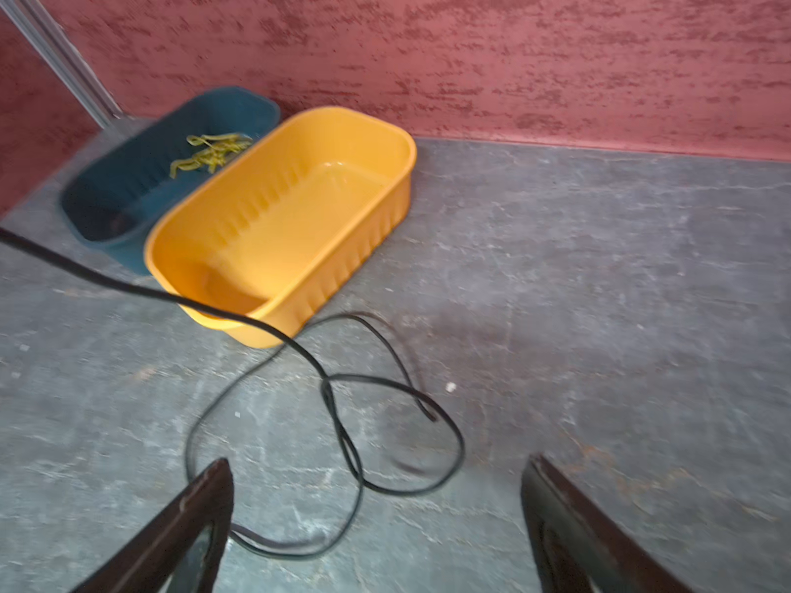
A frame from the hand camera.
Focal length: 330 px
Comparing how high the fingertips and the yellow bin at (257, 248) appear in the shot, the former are lower.
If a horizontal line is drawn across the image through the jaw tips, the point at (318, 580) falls below it.
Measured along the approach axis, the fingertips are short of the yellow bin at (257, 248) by 279 mm.
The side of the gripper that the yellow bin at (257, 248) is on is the left.
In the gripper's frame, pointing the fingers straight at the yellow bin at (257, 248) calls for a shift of 120 mm to the left and 39 mm down.
